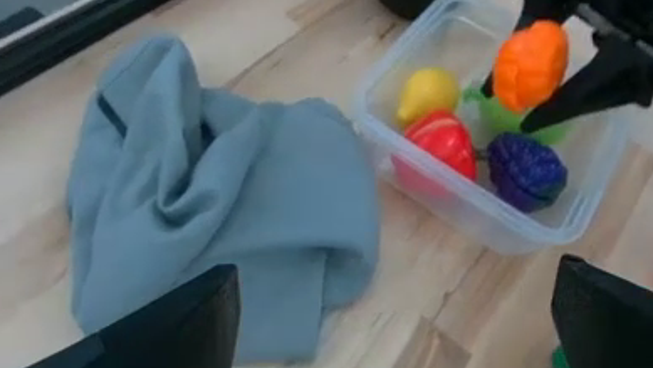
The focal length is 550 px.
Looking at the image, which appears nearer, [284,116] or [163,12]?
[284,116]

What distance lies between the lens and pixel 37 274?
0.323m

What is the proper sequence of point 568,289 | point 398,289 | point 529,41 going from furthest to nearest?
point 398,289 → point 529,41 → point 568,289

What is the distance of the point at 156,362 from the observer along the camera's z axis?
0.072 metres

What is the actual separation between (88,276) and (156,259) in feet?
0.136

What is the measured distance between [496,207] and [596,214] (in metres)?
0.145

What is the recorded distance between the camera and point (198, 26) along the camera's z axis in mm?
453

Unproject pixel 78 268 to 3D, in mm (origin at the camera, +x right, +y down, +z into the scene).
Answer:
(-138, 47, 306)

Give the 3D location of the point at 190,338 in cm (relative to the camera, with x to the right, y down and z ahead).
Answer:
(-2.0, 2.3, 8.1)

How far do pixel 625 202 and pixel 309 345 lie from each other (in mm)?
287

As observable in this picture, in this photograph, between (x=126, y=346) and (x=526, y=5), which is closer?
(x=126, y=346)

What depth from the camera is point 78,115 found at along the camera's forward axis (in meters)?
0.386

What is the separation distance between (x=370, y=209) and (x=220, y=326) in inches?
9.61

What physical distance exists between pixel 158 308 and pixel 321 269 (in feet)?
0.788

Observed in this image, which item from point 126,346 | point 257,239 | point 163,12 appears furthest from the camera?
point 163,12

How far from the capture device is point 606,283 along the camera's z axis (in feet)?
0.293

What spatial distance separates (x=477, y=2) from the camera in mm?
421

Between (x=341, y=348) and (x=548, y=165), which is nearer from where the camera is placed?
(x=341, y=348)

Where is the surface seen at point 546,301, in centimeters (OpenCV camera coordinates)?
(15.2, 8.1, 36.9)

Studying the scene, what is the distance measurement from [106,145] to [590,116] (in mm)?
366

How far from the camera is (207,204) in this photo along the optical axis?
0.290 metres

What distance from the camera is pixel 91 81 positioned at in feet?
1.322

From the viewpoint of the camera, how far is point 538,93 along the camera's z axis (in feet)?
1.076
